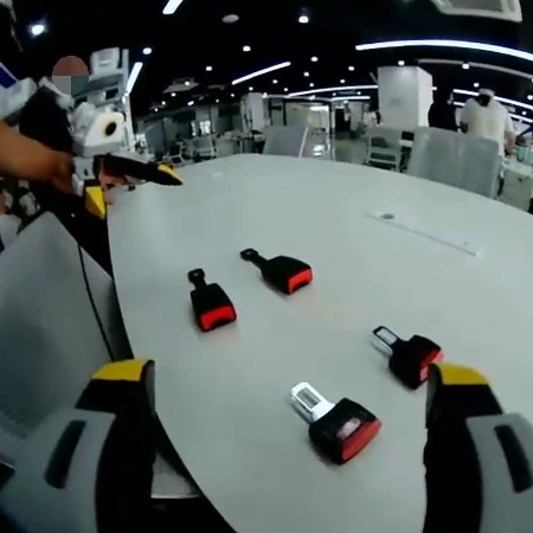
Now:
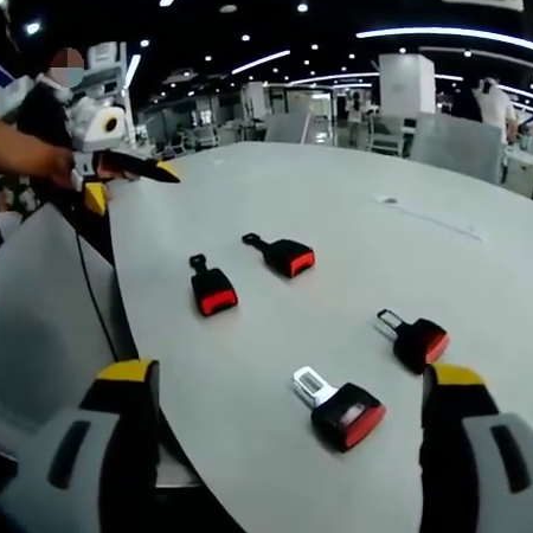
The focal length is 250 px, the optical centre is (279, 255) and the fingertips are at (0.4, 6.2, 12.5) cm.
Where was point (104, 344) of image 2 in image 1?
[105, 353]
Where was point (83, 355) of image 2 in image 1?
[83, 364]
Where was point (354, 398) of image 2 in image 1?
[350, 413]
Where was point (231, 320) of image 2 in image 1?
[230, 335]
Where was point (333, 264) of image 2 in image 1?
[330, 281]
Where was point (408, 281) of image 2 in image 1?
[403, 297]
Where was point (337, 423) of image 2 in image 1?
[334, 437]
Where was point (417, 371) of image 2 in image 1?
[412, 386]
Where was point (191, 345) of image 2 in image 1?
[190, 358]
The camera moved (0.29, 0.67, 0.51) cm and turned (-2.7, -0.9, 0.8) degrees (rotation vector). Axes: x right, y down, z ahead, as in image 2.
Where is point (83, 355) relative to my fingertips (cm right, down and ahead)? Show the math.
In image 1: (83, 364)
Lens distortion: too large to triangulate
Depth by eye ≈ 17.9 cm
Right of the camera ≈ -19.9 cm
Down from the camera ≈ 10.2 cm
From the fingertips = (right, down, depth) - fingertips = (-19.9, 10.2, 17.9) - (0.4, 6.2, 12.5) = (-20.3, 4.0, 5.4) cm
Would the fingertips close on that exact spot? no
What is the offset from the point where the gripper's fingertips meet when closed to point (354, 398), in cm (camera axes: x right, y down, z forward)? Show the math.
In image 1: (350, 413)
Lens distortion: too large to triangulate
Depth by eye ≈ 16.9 cm
Right of the camera ≈ 5.9 cm
Down from the camera ≈ 11.4 cm
From the fingertips = (right, down, depth) - fingertips = (5.9, 11.4, 16.9) - (0.4, 6.2, 12.5) = (5.5, 5.2, 4.4) cm
Would the fingertips close on that exact spot? no
